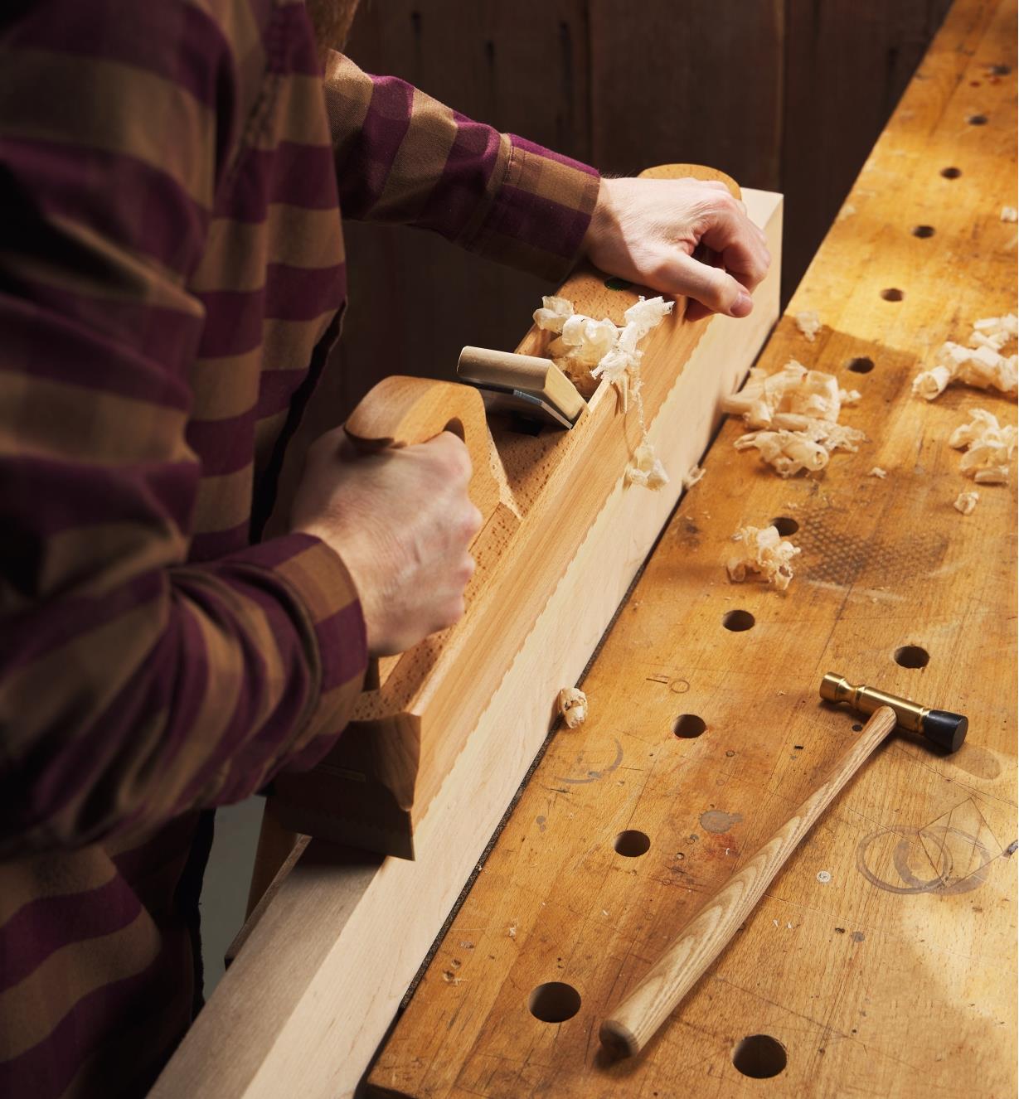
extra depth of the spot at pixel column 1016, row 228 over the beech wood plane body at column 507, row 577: 45.2 cm
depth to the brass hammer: 99.1 cm
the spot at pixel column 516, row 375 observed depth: 104.3 cm
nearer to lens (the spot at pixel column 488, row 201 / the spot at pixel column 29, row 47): the spot at pixel column 29, row 47
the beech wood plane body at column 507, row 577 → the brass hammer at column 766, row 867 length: 19.9 cm
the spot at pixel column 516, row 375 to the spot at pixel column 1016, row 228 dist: 57.7 cm
